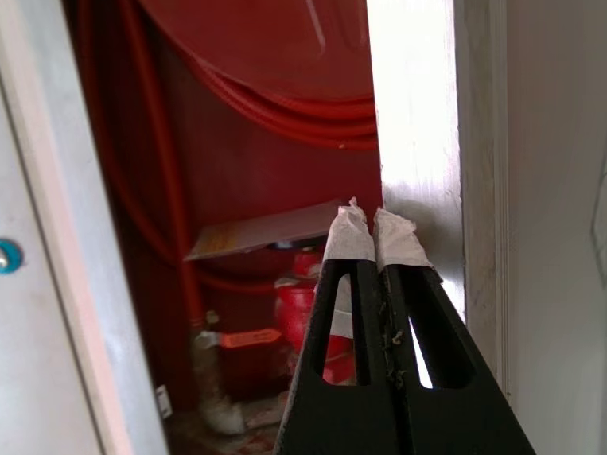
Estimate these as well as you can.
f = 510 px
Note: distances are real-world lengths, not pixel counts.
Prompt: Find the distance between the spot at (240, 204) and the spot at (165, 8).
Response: 24.4 cm.

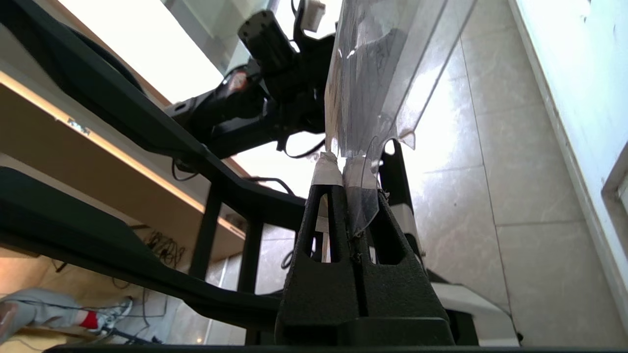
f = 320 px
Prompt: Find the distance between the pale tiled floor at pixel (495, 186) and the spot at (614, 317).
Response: 56.7 cm.

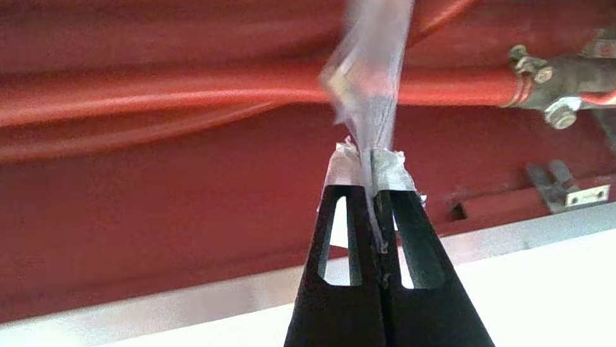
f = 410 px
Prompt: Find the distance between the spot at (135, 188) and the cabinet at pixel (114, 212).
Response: 1.9 cm.

